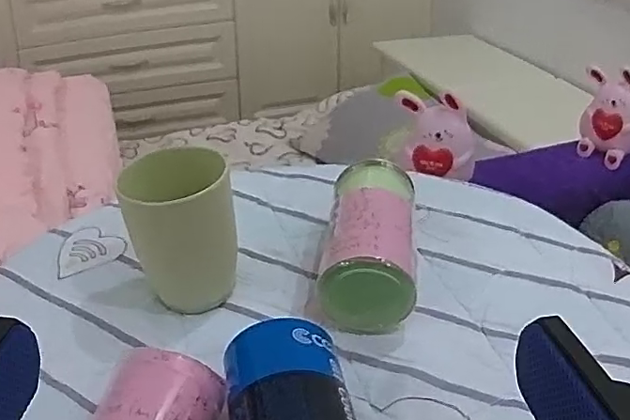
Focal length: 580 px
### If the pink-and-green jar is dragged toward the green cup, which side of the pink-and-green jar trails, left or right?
right

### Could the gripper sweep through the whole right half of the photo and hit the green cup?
no

